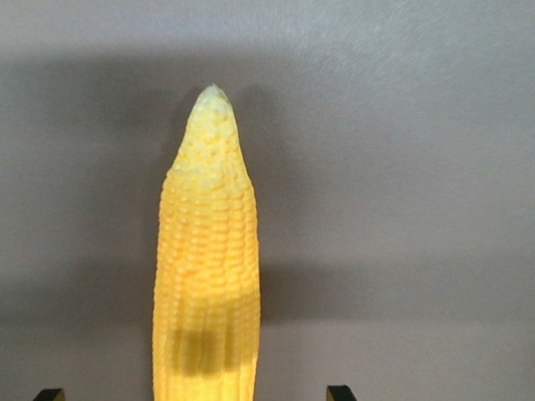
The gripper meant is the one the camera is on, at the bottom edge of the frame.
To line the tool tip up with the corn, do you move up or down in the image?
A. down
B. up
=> B. up
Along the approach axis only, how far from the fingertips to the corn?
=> 1.5 cm
